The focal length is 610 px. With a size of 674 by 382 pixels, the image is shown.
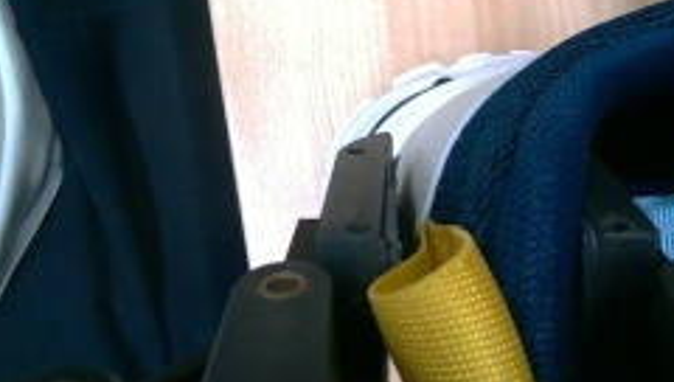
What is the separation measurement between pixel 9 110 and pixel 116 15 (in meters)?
0.054

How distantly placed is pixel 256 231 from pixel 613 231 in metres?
0.148

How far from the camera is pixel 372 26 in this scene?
0.637 ft

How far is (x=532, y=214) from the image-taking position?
7.4cm

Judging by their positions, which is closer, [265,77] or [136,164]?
[265,77]

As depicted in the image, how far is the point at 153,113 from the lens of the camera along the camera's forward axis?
0.256 metres

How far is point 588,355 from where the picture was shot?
7.5cm

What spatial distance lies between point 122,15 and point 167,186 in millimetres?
71

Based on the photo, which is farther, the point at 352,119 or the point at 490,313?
the point at 352,119

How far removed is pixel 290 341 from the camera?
0.065 metres

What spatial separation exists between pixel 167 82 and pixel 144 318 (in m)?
0.098

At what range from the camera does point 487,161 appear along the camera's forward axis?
82 mm

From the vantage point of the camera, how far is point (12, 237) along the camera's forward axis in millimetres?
262

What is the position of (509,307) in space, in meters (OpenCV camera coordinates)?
(0.021, 0.014, 0.073)

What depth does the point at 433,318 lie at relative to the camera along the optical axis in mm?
69

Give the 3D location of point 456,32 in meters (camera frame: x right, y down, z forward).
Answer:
(0.039, -0.051, 0.191)

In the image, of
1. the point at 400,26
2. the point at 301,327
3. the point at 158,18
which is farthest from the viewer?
the point at 158,18

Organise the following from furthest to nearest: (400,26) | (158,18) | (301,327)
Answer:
(158,18), (400,26), (301,327)

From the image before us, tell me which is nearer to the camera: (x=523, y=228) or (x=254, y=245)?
(x=523, y=228)

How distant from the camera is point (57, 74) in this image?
0.253 m

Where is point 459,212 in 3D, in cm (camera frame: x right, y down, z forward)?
(1.7, 0.3, 8.2)
